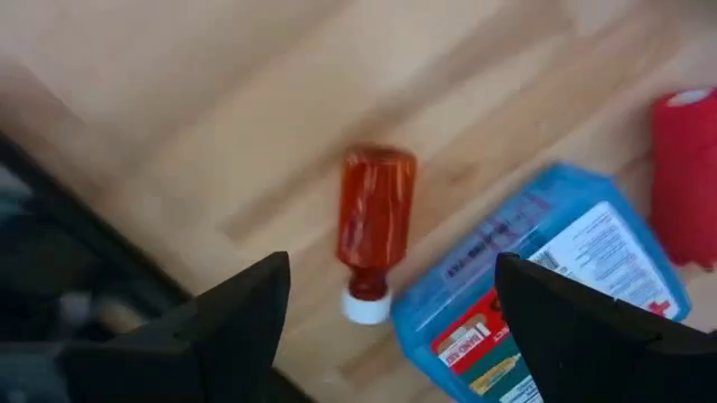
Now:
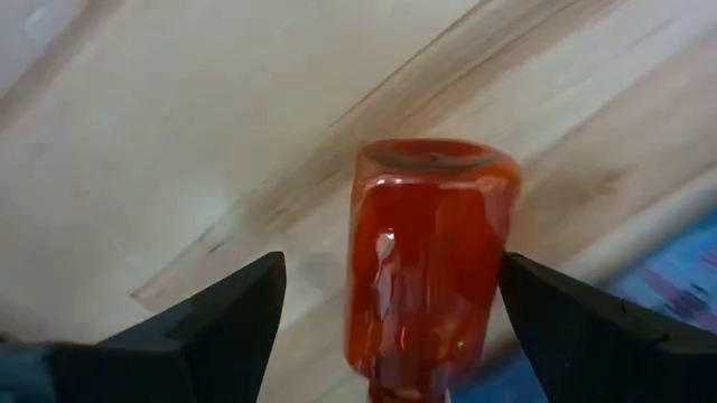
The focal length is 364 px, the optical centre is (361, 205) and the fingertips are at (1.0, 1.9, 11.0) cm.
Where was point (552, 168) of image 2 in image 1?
[440, 162]
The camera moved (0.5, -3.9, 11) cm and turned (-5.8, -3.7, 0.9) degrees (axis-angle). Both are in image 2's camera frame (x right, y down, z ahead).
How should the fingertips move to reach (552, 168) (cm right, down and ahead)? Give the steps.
Same point in image 1: (440, 162)
Lens distortion: small
Without the rotation = (440, 162) rotated by (5.8, 3.7, -0.9) degrees = (466, 122)
Disparity in x = 466 − 552 = -86 px
Pixels from centre = 466 − 361 = 105 px
Depth = (focal length × move right − pixels from centre × move ahead) / disparity = (364 × 0.5 − 105 × 11) / (-86) = (182 − 1155) / (-86) = -973 / (-86) = 11.3 cm
Right of the camera = (x − centre x) × depth / focal length = (552 − 361) × 11.3 / 364 = 5.9 cm
Down from the camera = (y − centre y) × depth / focal length = (168 − 205) × 11.3 / 364 = -1.1 cm
From the fingertips = (right, down, depth) − fingertips = (5.9, -1.1, 11.3) − (1.0, 1.9, 11.0) = (4.9, -3.0, 0.3) cm
Between the fingers? no
